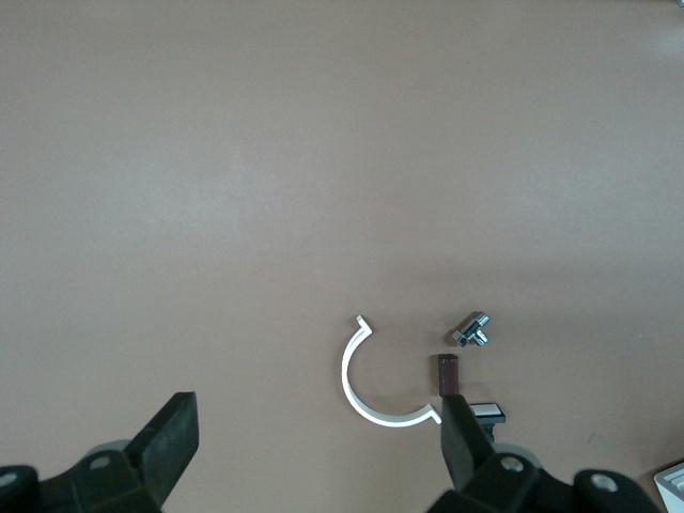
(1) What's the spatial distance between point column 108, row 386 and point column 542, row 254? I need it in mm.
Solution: 688 mm
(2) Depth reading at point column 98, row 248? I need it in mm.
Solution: 611 mm
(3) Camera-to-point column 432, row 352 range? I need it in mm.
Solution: 629 mm
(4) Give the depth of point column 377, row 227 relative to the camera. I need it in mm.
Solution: 614 mm
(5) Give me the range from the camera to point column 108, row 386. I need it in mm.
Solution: 628 mm
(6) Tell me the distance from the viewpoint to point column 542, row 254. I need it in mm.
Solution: 620 mm
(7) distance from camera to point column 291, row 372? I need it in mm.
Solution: 629 mm
